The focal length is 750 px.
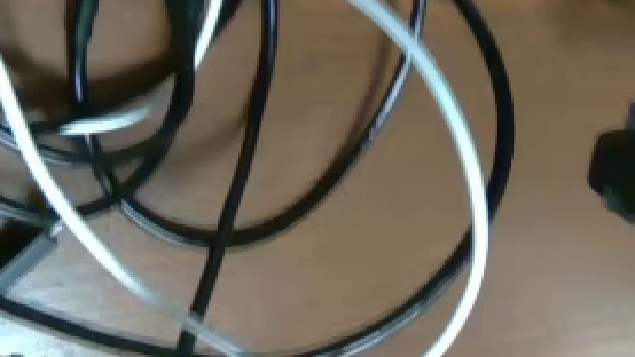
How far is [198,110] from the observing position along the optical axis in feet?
0.75

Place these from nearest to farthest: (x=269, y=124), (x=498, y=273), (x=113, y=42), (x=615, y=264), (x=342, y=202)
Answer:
(x=113, y=42)
(x=269, y=124)
(x=342, y=202)
(x=498, y=273)
(x=615, y=264)

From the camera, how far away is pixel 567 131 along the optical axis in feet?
1.05

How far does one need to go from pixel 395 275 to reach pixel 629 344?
0.582 ft

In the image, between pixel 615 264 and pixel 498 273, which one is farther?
pixel 615 264

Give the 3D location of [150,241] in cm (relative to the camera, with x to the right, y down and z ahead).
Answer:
(-5.1, 1.9, 23.4)

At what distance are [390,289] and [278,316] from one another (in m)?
0.05

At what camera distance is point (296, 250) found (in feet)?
0.86

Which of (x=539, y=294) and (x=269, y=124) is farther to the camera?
(x=539, y=294)

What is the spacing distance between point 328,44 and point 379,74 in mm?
24

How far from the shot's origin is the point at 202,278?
247 millimetres

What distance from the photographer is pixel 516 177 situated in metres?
0.31

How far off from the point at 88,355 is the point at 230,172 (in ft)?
0.23

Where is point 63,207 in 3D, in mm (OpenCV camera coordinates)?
(-67, 7, 202)

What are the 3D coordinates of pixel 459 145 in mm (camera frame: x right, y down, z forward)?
(52, -12, 269)

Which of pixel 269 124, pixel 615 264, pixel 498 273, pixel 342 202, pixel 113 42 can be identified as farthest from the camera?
pixel 615 264

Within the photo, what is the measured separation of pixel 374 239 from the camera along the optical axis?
28.0 centimetres

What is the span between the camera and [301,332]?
275mm

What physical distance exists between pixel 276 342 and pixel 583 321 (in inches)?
6.83

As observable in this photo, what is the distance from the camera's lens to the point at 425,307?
0.30 meters

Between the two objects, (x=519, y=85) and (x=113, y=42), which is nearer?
(x=113, y=42)

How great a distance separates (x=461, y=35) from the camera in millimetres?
273

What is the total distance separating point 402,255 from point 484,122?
6.2cm
